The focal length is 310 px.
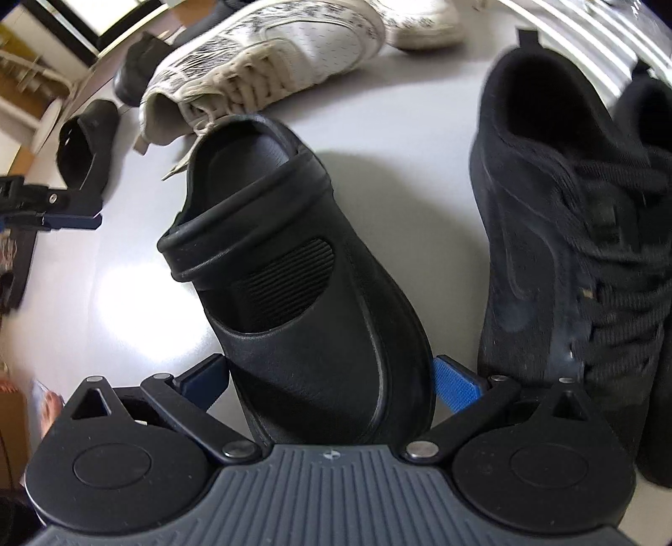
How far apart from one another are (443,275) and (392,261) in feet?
0.120

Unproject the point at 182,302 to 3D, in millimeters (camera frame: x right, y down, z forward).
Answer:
(-144, 13, 268)

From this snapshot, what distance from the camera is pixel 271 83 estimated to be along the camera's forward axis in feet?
0.765

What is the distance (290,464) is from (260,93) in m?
0.285

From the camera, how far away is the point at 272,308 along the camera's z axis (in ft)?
0.403

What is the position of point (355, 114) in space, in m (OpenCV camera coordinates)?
(0.018, -0.161, 0.258)

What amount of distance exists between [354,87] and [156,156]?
28.5 cm

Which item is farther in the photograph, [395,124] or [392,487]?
[395,124]

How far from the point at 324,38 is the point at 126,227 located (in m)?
0.327

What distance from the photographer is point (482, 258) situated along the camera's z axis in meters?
0.190

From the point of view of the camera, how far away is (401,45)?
0.725 ft

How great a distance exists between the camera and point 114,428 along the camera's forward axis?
54 mm

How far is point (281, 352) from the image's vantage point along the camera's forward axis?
0.117m

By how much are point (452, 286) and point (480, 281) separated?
0.064ft

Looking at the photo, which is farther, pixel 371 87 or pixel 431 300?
pixel 371 87

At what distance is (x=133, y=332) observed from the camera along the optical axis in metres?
0.288

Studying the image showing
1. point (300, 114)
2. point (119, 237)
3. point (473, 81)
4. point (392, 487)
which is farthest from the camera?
point (119, 237)

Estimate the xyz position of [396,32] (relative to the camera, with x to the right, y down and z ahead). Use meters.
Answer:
(0.054, -0.226, 0.206)

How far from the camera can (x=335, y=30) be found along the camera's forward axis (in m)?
0.201

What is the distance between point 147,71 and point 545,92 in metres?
0.433

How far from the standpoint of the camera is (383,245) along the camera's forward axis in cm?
21.7

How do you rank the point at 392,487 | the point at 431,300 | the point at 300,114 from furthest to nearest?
the point at 300,114 > the point at 431,300 > the point at 392,487

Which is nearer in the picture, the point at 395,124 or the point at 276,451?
the point at 276,451
